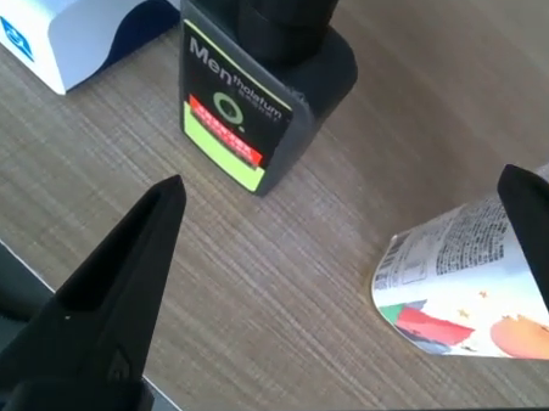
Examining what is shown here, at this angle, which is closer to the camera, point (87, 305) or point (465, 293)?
point (87, 305)

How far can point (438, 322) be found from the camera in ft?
0.52

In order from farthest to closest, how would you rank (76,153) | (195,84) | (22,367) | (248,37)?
(76,153) → (195,84) → (248,37) → (22,367)

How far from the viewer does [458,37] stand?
0.949 feet

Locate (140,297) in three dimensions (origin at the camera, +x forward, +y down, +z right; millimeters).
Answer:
(88, 20, -29)

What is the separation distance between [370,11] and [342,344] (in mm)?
230

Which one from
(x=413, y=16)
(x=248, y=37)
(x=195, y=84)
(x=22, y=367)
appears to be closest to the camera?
(x=22, y=367)

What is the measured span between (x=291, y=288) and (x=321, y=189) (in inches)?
2.46

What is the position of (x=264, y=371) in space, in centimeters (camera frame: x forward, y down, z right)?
(20.2, 8.5, -0.5)

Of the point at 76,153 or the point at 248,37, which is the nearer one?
the point at 248,37

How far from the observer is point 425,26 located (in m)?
0.28

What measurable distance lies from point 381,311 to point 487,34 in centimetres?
24.0

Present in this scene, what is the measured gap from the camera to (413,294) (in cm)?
16.8

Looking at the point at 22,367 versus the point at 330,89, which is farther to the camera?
the point at 330,89

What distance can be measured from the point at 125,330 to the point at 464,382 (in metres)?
0.21

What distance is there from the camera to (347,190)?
0.24m

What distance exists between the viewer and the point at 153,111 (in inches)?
8.92

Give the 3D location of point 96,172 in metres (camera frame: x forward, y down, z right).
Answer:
(0.211, -0.017, -0.091)

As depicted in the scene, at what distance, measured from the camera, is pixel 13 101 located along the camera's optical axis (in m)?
0.21

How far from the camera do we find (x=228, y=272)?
21.2 cm

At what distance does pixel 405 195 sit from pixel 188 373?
0.16 metres

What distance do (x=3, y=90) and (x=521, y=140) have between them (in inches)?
12.99

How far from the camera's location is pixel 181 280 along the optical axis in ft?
0.68
